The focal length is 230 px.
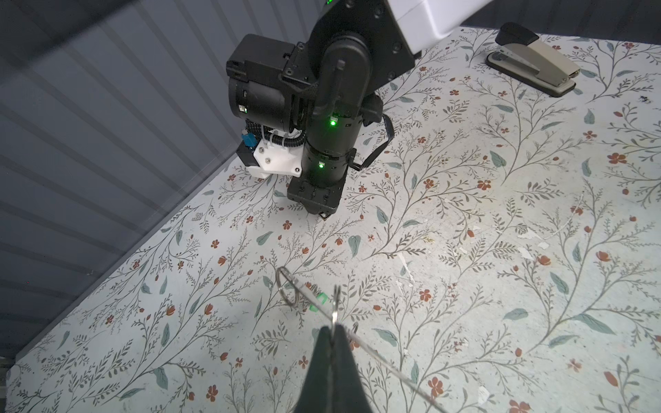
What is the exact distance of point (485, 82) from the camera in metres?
0.443

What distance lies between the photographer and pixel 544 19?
501 millimetres

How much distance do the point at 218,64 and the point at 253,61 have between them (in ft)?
1.174

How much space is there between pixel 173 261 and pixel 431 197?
0.467 m

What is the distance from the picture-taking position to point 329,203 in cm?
28.2

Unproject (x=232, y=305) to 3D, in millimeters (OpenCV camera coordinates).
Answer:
(-152, 143, 357)

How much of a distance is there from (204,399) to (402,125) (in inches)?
19.97

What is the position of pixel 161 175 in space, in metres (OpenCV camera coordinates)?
(-0.356, -0.062, 0.488)

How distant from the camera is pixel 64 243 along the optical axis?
1.393 feet

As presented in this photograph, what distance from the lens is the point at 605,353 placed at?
226 mm

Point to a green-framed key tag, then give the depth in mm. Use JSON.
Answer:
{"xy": [320, 297], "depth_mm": 325}

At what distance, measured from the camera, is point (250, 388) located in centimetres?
29.4

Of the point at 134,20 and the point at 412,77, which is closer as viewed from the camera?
the point at 134,20

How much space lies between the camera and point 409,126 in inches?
17.29

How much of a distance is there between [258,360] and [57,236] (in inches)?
16.96

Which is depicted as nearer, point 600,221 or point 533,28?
point 600,221

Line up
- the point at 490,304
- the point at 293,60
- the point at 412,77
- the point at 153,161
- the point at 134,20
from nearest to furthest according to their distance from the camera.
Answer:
the point at 293,60
the point at 490,304
the point at 134,20
the point at 153,161
the point at 412,77

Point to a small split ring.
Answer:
[286,286]

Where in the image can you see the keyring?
[375,353]

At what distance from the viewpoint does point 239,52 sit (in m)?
0.194
